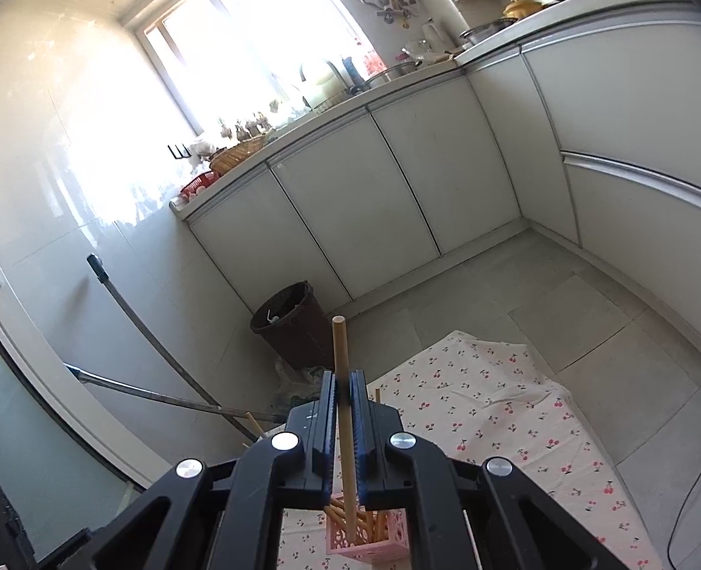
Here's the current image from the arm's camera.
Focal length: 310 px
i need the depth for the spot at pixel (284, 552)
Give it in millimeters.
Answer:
I'd estimate 323 millimeters.
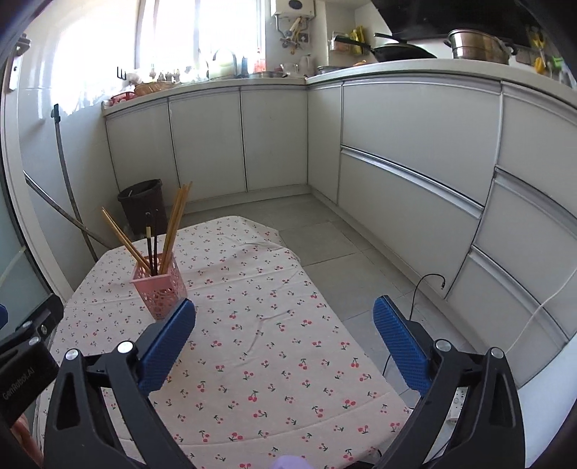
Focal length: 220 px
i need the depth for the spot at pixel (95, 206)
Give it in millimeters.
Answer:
I'd estimate 750 millimeters.
